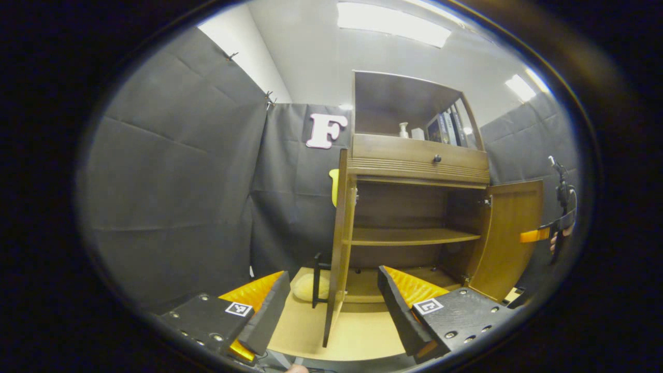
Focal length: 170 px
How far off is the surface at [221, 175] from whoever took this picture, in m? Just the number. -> 0.718
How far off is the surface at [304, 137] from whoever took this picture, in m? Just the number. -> 1.118
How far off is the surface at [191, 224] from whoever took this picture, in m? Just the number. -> 0.520
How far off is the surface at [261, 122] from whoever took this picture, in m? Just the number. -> 1.058
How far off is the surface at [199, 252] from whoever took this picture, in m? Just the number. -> 0.531
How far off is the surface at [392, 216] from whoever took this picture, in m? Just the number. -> 0.838
